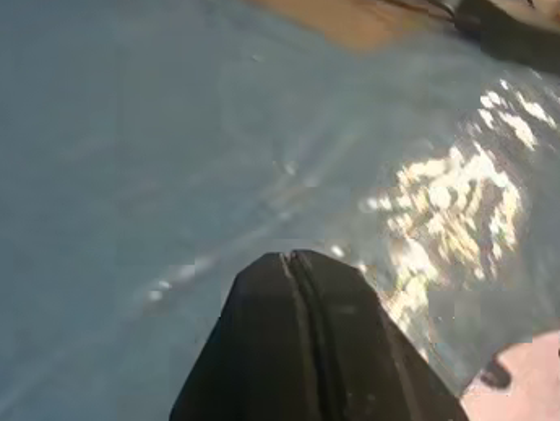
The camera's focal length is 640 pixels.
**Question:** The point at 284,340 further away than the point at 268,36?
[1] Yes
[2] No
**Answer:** 2

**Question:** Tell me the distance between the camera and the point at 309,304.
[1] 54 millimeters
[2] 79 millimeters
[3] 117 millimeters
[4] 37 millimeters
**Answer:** 2

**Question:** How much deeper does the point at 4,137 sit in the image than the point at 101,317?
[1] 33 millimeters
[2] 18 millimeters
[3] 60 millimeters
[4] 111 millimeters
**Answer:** 3

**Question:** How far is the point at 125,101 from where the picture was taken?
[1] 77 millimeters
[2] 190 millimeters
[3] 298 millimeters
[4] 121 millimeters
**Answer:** 3

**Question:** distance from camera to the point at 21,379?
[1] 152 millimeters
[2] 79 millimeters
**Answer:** 1

